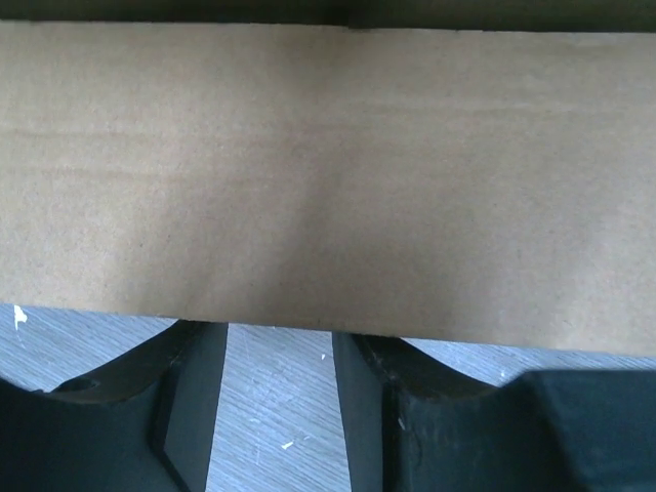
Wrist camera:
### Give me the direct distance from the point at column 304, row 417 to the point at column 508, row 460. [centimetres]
24.1 cm.

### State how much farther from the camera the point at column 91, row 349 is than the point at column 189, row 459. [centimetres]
17.9 cm.

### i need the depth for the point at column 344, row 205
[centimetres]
10.1 cm.

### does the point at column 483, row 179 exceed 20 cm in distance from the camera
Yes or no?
No.

